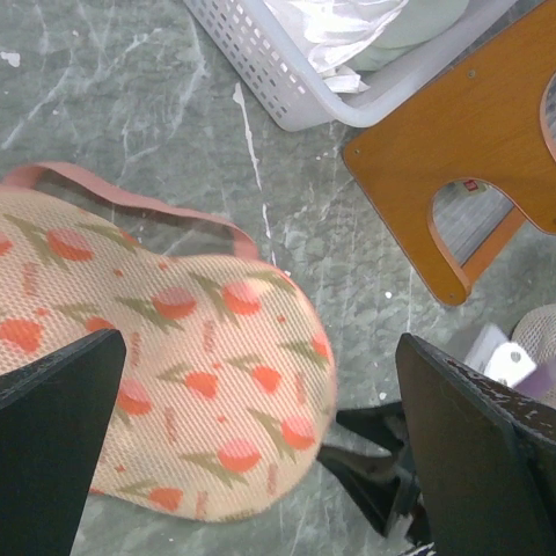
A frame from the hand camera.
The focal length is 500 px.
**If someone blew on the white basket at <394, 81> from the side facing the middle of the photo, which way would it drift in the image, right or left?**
Right.

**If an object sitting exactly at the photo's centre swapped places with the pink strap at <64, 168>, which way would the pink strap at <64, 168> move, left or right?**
Right.

